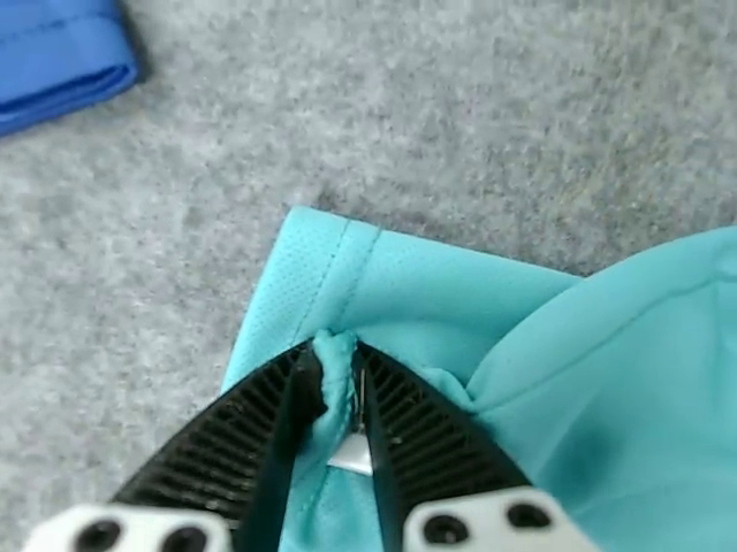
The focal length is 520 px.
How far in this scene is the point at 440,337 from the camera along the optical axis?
0.400 ft

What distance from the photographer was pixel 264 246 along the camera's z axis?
0.121m

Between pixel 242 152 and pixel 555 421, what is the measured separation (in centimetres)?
9.5

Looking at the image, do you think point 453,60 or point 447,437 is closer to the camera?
point 447,437

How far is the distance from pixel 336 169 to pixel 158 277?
48 millimetres

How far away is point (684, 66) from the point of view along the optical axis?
116 millimetres

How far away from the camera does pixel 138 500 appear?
8.0 centimetres

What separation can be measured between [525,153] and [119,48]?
0.087m

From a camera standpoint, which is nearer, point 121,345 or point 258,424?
point 258,424

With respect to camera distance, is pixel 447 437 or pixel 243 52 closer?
pixel 447 437

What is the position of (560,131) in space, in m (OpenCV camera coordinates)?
(0.046, -0.031, 0.118)

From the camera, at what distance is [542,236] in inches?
4.79

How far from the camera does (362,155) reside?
0.386ft

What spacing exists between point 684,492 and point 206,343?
0.395ft

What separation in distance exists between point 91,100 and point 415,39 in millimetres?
70

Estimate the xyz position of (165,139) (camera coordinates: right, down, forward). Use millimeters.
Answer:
(-42, -29, 116)

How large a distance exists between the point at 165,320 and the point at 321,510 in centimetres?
5.9

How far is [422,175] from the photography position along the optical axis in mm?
119

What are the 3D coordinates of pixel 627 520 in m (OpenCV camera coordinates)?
(0.066, 0.060, 0.127)

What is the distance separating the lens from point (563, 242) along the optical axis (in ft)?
0.400

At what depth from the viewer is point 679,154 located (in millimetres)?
119
